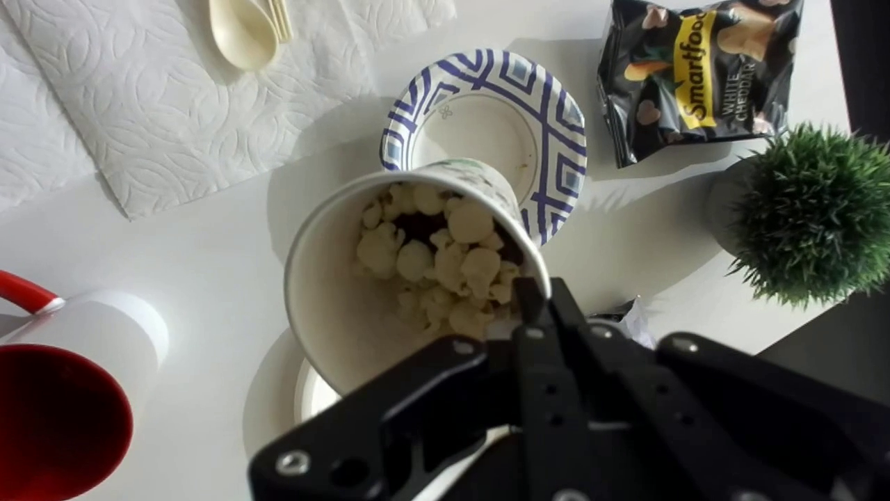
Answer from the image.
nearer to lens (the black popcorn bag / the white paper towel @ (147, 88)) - The white paper towel.
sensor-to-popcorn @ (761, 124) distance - 40.0 centimeters.
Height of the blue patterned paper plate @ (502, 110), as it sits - 3.7 centimeters.
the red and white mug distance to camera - 33.1 centimeters.
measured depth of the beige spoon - 31.9 centimeters.
